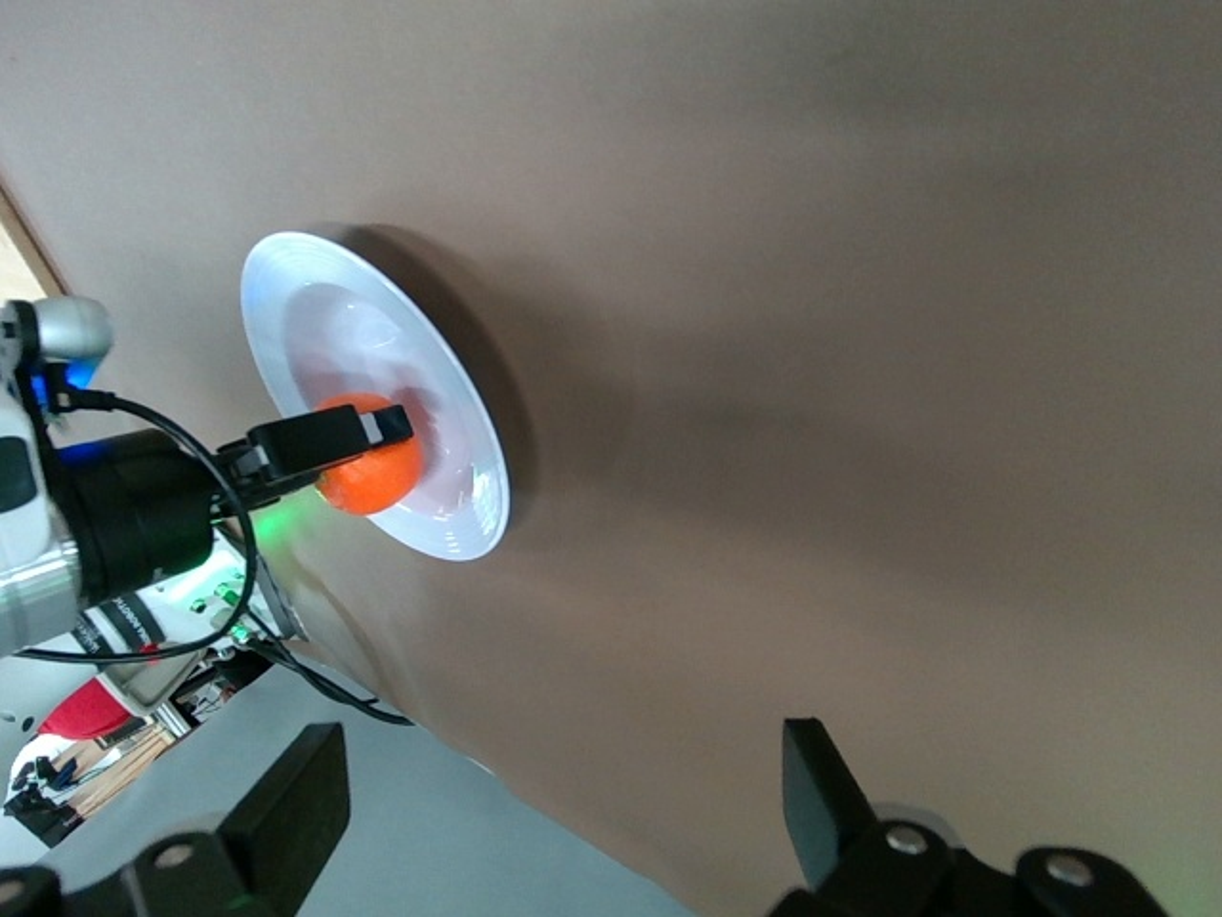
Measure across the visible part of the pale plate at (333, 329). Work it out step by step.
True size: about 21.4 cm
Opposite edges: (254, 246), (499, 539)
Apparent size = sqrt((499 - 254)^2 + (539 - 246)^2) = 382 px
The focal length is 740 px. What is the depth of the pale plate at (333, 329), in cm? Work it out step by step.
Depth = focal length * true size / apparent size = 740 * 21.4 / 382 = 41.5 cm
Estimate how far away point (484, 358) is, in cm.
40.5
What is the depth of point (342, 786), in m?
0.15
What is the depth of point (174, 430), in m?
0.36
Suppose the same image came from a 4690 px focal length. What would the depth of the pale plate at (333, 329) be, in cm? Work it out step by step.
Depth = focal length * true size / apparent size = 4690 * 21.4 / 382 = 262.7 cm
